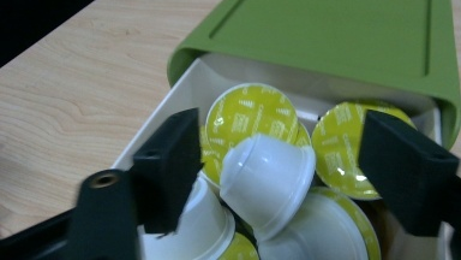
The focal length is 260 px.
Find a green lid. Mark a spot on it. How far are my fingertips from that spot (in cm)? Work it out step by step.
Where the fingertips would meet: at (274, 135), depth ≈ 11.2 cm
Green lid: at (355, 25), depth ≈ 14.9 cm
Ahead = object depth − fingertip depth = 14.9 − 11.2 = 3.7 cm
Right of the fingertips ≈ 5.0 cm
Down from the fingertips ≈ -6.0 cm
Total distance = √(ahead² + right² + down²) = √(3.7² + 5.0² + (-6.0)²) = 8.6 cm
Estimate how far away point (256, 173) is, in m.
0.114
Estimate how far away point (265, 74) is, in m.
0.149
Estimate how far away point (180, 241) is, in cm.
11.9
